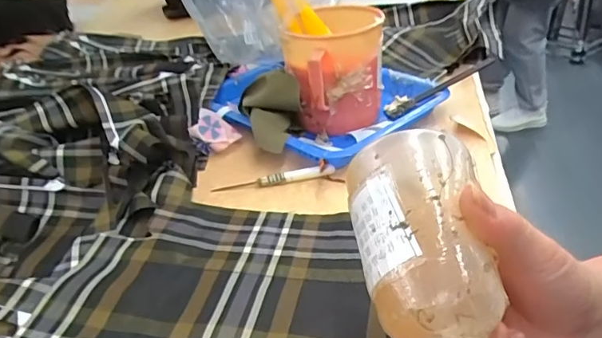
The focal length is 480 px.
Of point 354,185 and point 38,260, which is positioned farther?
point 38,260

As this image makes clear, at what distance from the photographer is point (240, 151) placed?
556 mm

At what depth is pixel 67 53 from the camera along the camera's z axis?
82.7 cm

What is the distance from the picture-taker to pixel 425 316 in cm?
19.7

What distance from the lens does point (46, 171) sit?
1.550 ft

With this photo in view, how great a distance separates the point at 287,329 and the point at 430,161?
175mm

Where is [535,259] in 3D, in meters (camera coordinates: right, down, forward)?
(0.108, 0.042, 0.220)

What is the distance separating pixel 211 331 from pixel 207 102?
1.135 ft

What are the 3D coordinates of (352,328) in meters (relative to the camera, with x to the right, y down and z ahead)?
(0.036, 0.111, 0.332)

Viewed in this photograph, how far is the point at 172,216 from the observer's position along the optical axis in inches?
17.60

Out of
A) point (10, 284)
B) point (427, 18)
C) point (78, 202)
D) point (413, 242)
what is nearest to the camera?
point (413, 242)

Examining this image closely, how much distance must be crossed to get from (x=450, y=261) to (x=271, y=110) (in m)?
0.372

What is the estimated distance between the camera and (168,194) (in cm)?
47.1

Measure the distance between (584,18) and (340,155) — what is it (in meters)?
2.413

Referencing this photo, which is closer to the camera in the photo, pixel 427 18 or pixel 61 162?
pixel 61 162

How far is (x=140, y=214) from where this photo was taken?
45.7 cm

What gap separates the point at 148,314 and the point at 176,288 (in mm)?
29

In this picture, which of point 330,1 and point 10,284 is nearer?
point 10,284

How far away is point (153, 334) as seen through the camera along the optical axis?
347 mm

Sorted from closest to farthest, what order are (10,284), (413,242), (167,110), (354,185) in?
(413,242)
(354,185)
(10,284)
(167,110)

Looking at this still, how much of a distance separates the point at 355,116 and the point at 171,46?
0.484 meters

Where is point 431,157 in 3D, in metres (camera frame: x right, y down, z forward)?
(0.062, -0.005, 0.226)
